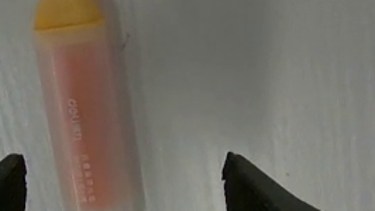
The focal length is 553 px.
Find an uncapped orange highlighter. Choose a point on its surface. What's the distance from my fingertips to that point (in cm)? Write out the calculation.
Where the fingertips would meet: pixel (122, 169), depth: about 14.9 cm
Uncapped orange highlighter: pixel (88, 125), depth: about 18.7 cm
Forward = object depth - fingertip depth = 18.7 - 14.9 = 3.8 cm
Right of the fingertips: about -1.2 cm
Down from the fingertips: about -0.9 cm
Total distance = sqrt(forward^2 + right^2 + down^2) = sqrt(3.8^2 + (-1.2)^2 + (-0.9)^2) = 4.1 cm
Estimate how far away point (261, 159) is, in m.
0.19
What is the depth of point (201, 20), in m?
0.18
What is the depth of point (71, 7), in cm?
17.1
